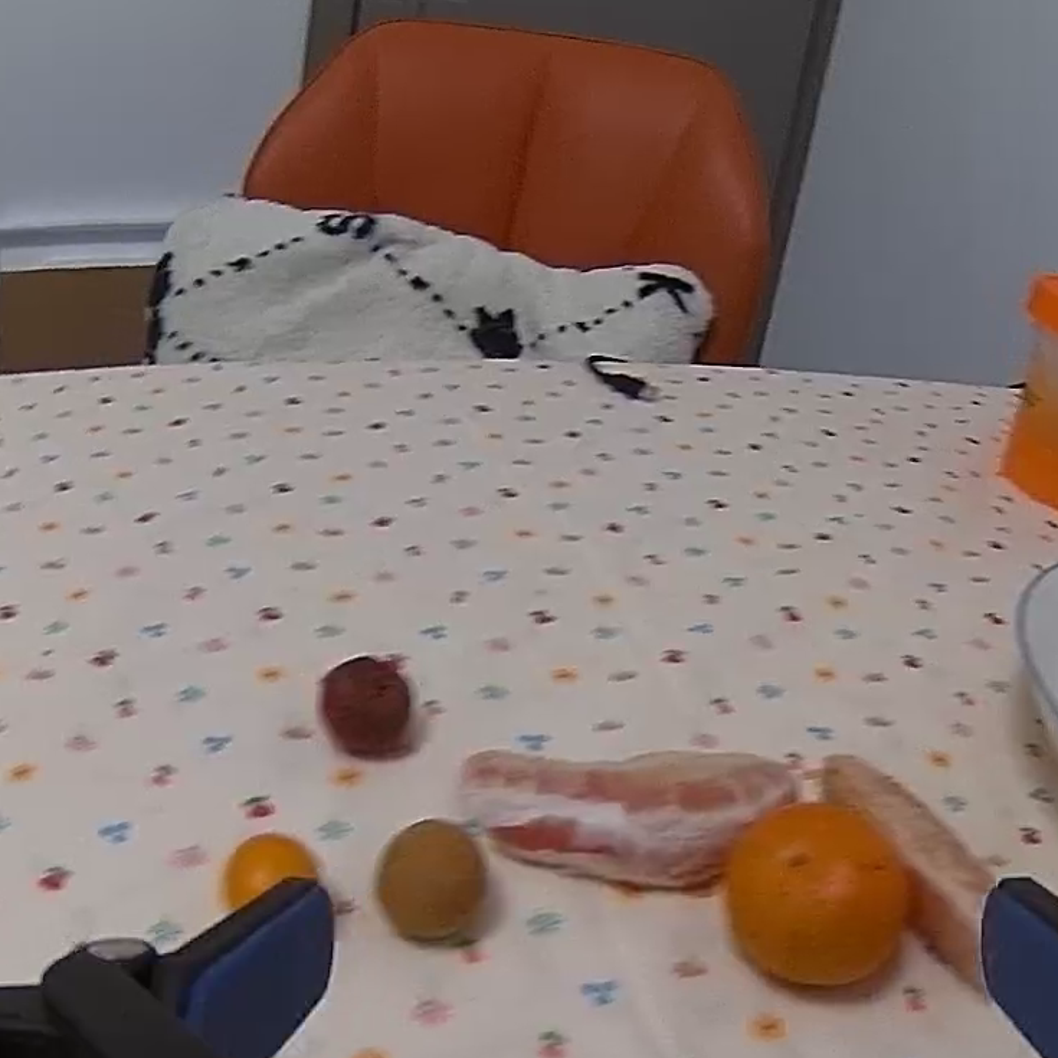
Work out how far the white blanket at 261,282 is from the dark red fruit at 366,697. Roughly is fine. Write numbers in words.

Six hundred thirty-six millimetres.

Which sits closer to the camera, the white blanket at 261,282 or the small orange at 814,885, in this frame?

The small orange.

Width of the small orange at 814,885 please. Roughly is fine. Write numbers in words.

Forty-two millimetres.

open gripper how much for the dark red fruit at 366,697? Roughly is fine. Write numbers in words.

Twenty-five millimetres.

